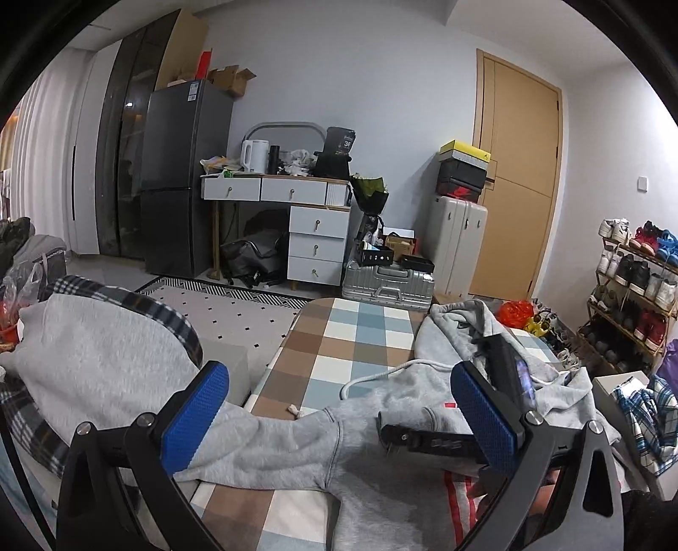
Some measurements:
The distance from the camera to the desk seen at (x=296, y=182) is 1.3 meters.
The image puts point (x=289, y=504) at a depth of 0.2 meters.
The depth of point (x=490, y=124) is 1.4 meters.
